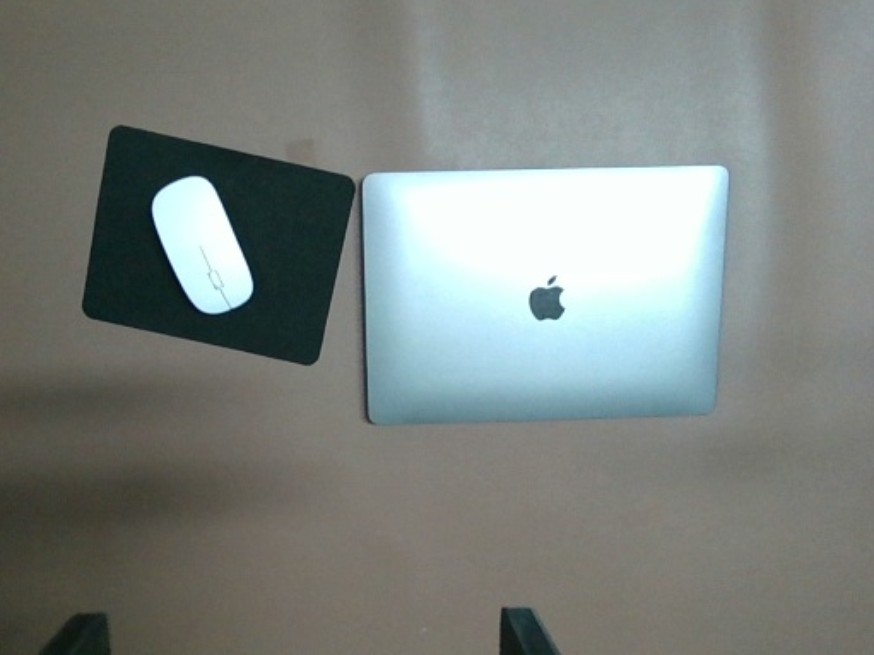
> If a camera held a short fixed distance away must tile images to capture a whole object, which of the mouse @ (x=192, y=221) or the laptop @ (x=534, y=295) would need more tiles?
The laptop
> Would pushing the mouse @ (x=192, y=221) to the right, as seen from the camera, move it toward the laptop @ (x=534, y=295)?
Yes
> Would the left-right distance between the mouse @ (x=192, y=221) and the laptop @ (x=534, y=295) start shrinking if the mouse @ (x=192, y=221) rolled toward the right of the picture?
Yes
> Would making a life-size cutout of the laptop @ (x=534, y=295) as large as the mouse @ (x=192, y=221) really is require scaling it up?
No
